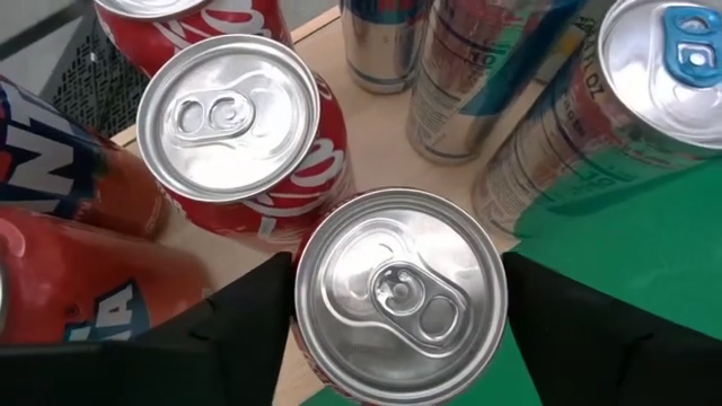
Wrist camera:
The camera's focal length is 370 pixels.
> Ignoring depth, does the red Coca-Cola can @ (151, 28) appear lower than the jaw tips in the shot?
nope
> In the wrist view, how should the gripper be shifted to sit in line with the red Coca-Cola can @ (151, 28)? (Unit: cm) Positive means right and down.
(-8.0, -7.0)
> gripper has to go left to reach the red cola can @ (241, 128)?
yep
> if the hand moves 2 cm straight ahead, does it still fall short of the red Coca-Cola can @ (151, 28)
yep
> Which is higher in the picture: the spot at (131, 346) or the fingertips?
the fingertips
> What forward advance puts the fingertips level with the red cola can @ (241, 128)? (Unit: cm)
0.9
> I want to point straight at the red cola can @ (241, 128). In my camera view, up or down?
up
